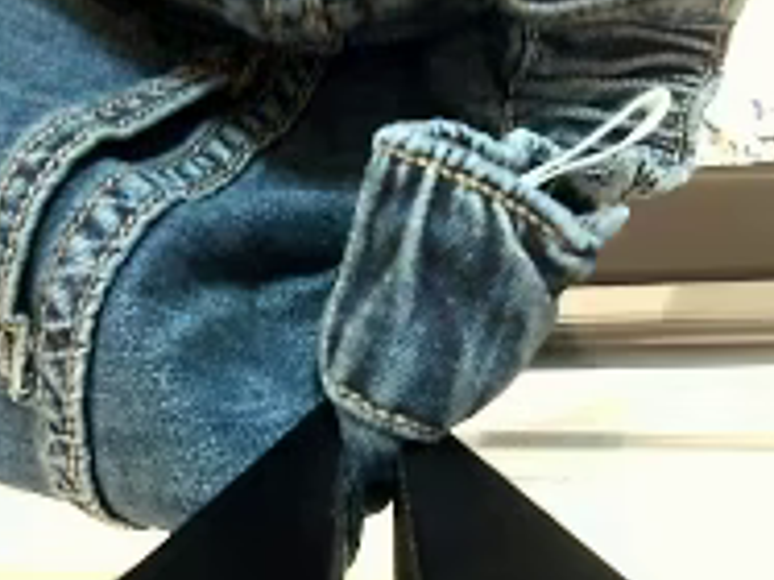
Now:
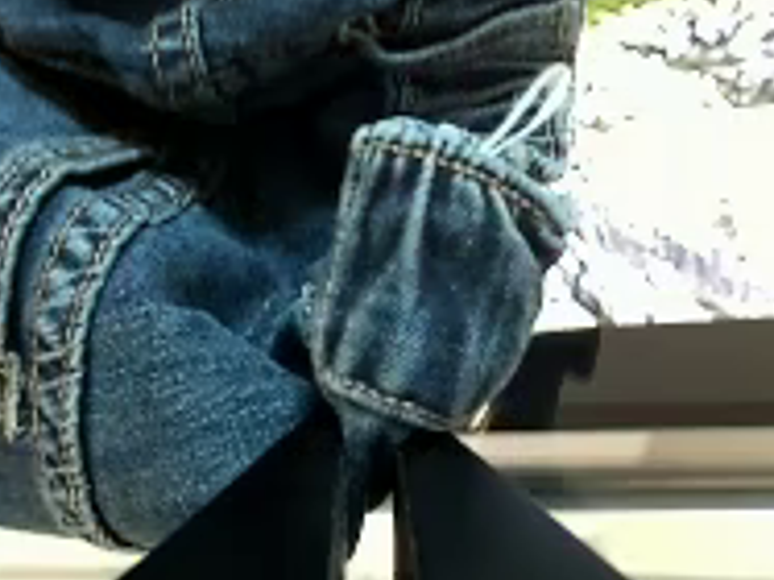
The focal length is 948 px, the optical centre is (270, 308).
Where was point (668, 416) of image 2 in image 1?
[698, 273]
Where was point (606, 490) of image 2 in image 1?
[627, 351]
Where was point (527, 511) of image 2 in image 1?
on the gripper
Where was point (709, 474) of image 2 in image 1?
[737, 333]
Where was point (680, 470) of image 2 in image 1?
[707, 329]
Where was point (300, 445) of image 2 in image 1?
on the gripper
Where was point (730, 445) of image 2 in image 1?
[762, 303]
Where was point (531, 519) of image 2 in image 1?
on the gripper
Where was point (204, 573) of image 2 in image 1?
on the gripper
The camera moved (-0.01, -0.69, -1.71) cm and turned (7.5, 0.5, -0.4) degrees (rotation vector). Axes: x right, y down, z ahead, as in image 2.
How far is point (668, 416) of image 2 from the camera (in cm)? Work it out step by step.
Match in image 1: (698, 273)
Lens distortion: small
Without the rotation = (698, 273) rotated by (-7.5, -0.5, 0.4) degrees = (690, 400)
Disparity in x = 690 - 668 = 22 px
Pixels from centre = 690 - 270 = 420 px
Depth = (focal length · move right - pixels from centre · move ahead) / disparity = (948 · (-0.01) - 420 · (-1.71)) / 22 = (-9.48 - (-718.2)) / 22 = 708.72 / 22 = 32.2 cm
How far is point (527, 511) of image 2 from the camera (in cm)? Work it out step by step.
Match in image 1: it moves with the camera, so can't triangulate
Depth ≈ 11.8 cm
